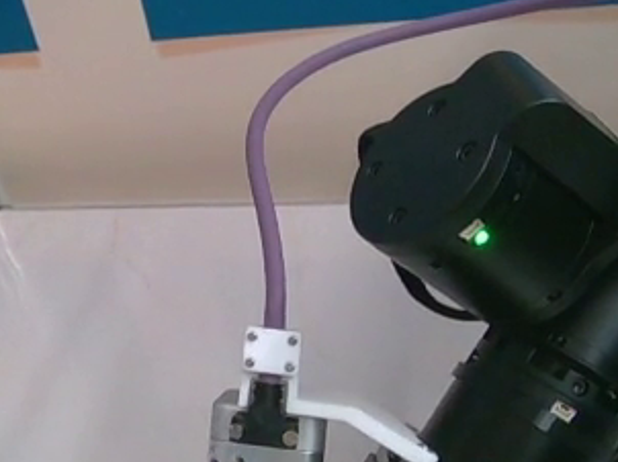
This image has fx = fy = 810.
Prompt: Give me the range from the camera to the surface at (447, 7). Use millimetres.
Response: 647mm.

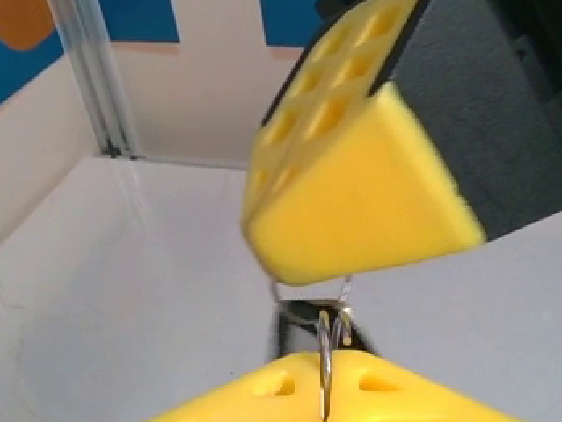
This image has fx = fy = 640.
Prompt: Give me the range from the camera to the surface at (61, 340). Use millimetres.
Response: 588mm.

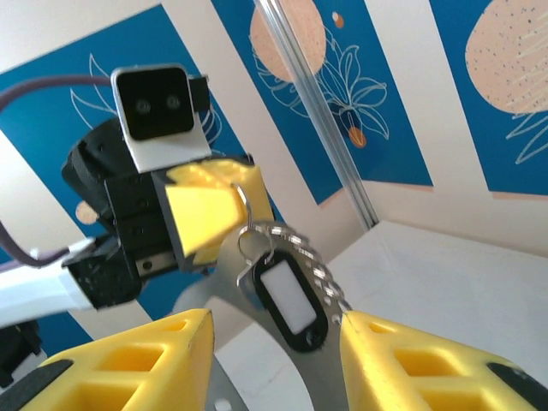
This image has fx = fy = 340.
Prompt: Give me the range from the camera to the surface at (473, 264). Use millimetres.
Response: 656mm.

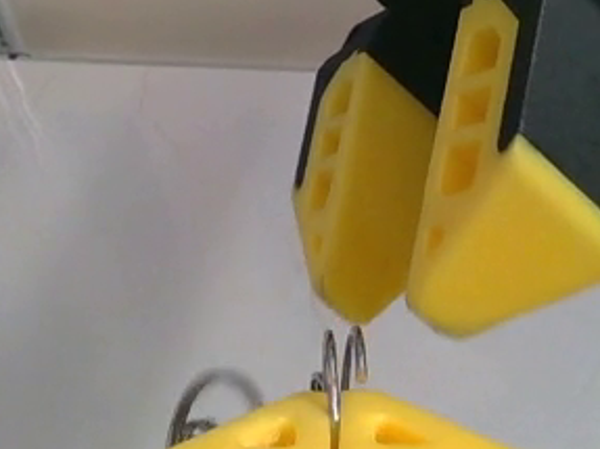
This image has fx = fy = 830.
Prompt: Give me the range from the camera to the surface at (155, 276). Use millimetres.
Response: 540mm.

